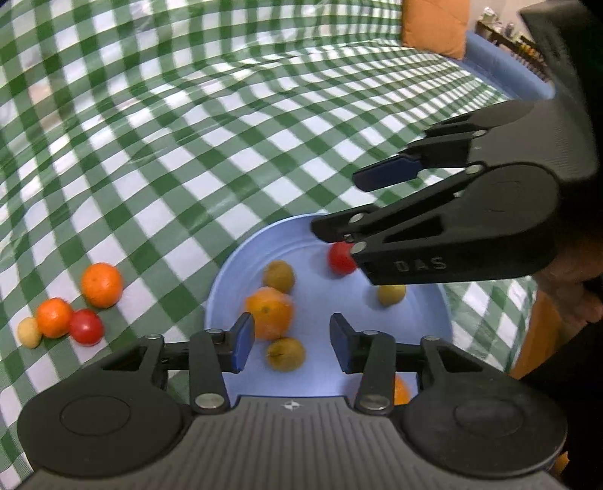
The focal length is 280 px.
> How far back from the lens is pixel <479, 314>? (Unit: centimetres) Leave out the unit.
24.5
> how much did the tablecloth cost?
Can't tell the tablecloth's price from a photo.
> closer one? the green-and-white checked table @ <188, 132> / the light blue bowl @ <225, 286>
light blue bowl
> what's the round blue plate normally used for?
Holding or serving food
> From the camera, how far is the red tomato @ <341, 258>? (Unit: centimetres) Leave out the unit.
23.2
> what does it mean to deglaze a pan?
Adding liquid to loosen browned bits
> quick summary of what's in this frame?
Black gripper jaws are over a table with a checked cloth, where small round fruits and vegetables sit on and beside a plate, and a second gripper reaches in from the right.
> I want to know how far pixel <295, 193> is from the camera. (Unit: centimetres) Leave out the unit.
29.3
